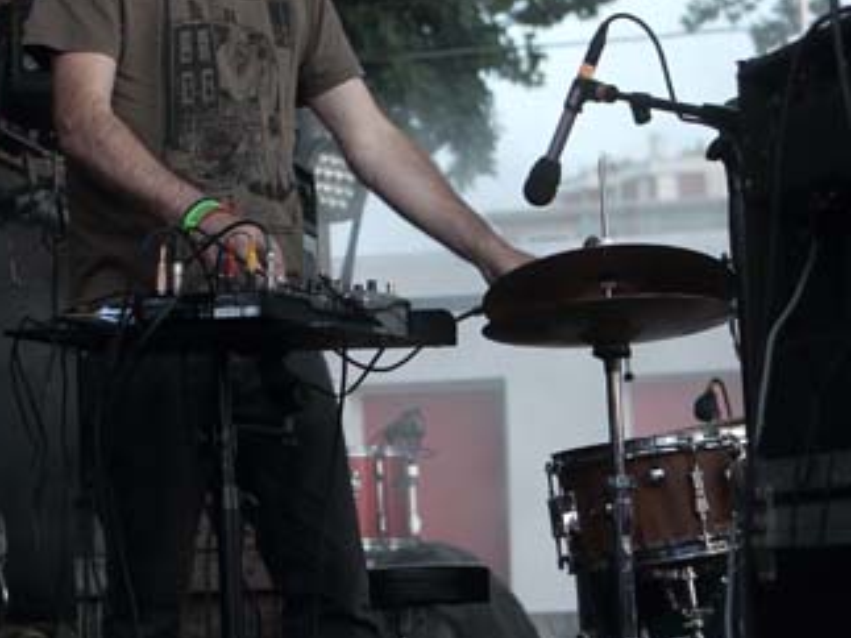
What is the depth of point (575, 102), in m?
3.746
